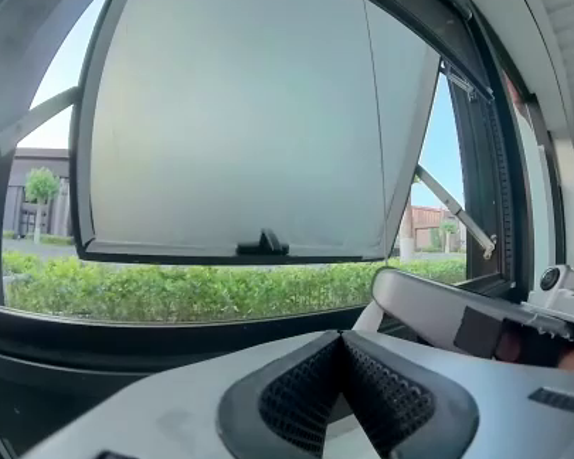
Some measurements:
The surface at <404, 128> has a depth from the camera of 52 centimeters.
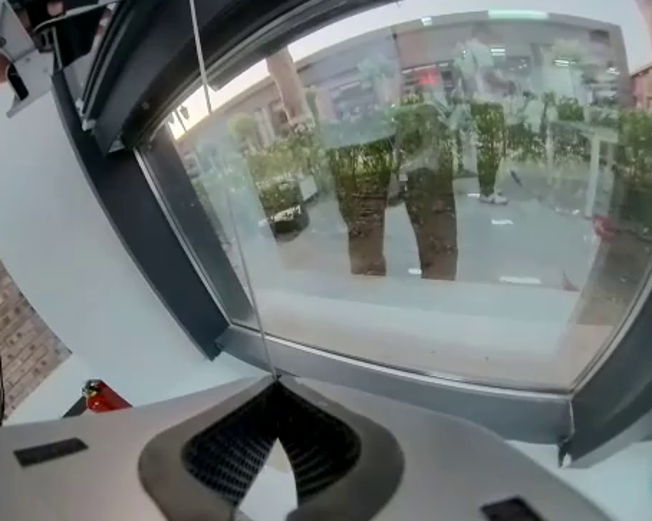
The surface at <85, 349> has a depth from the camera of 29 centimeters.
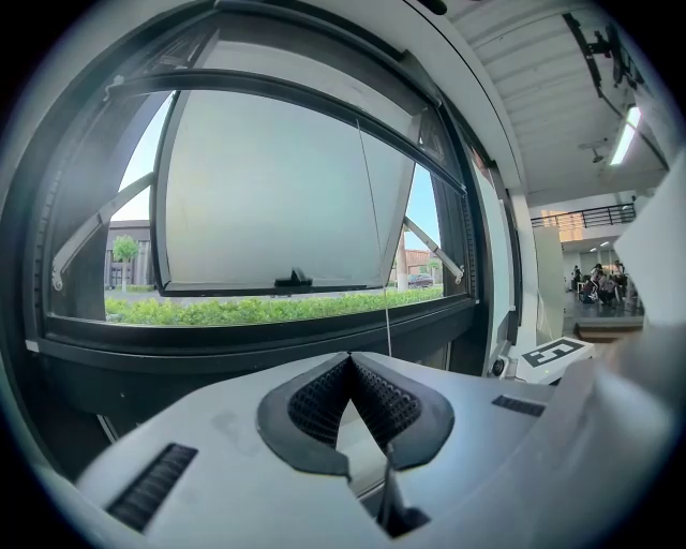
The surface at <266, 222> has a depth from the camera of 41 centimeters.
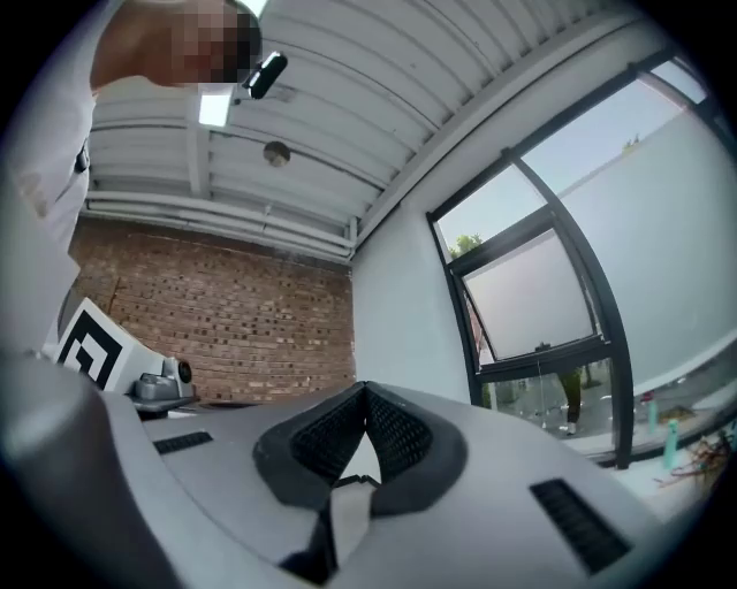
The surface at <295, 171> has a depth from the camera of 136 centimeters.
